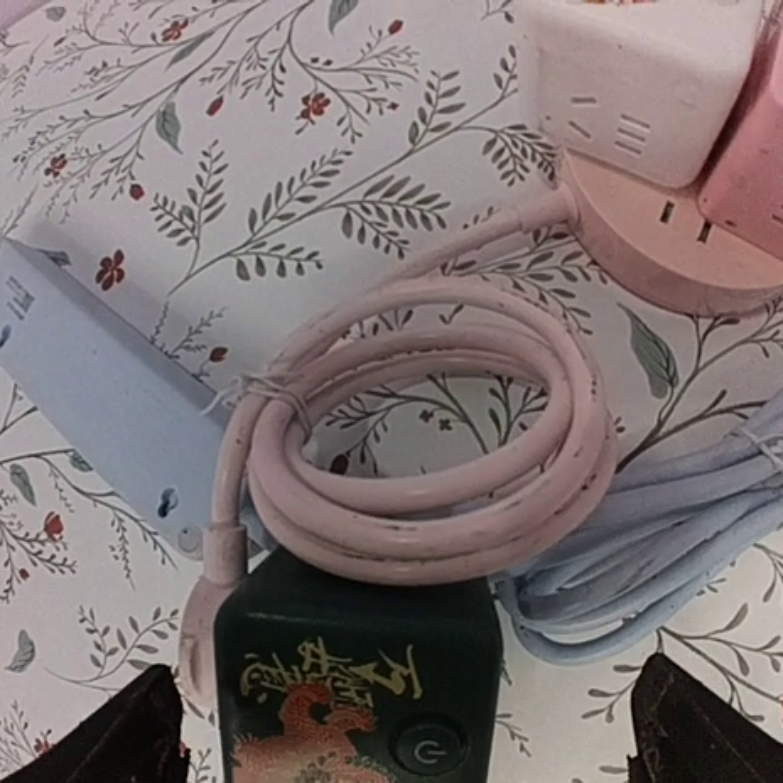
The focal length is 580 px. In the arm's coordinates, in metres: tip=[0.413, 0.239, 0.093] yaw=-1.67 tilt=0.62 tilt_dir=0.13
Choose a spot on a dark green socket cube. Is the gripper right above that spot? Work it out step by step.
Dark green socket cube: pixel (356, 687)
Spot straight below the gripper: (410, 690)
Offset right in the image ≈ -0.010 m
Offset up in the image ≈ 0.001 m
Image right, in the arm's axes = (cos(yaw), sin(yaw)) = (cos(-1.67), sin(-1.67)) = (-0.099, -0.995)
Image up, in the arm's axes = (-sin(yaw), cos(yaw)) = (0.995, -0.099)
Move = offset right × image right + offset up × image up = -0.010 × (-0.099, -0.995) + 0.001 × (0.995, -0.099) = (0.002, 0.010) m
Goal = tip + move = (0.413, 0.239) + (0.002, 0.010) = (0.415, 0.249) m
Distance to move = √(0.002² + 0.010²) = 0.010 m
Lined up (within 0.02 m)? 0.010 < 0.02, so yes
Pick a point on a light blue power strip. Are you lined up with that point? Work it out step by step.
Light blue power strip: pixel (124, 404)
Spot straight below the gripper: (410, 690)
Offset right in the image ≈ -0.100 m
Offset up in the image ≈ 0.067 m
Image right, in the arm's axes = (cos(yaw), sin(yaw)) = (cos(-1.67), sin(-1.67)) = (-0.099, -0.995)
Image up, in the arm's axes = (-sin(yaw), cos(yaw)) = (0.995, -0.099)
Move = offset right × image right + offset up × image up = -0.100 × (-0.099, -0.995) + 0.067 × (0.995, -0.099) = (0.077, 0.093) m
Goal = tip + move = (0.413, 0.239) + (0.077, 0.093) = (0.490, 0.332) m
Distance to move = √(0.077² + 0.093²) = 0.121 m
Lined up (within 0.02 m)? 0.121 ≥ 0.02, so no
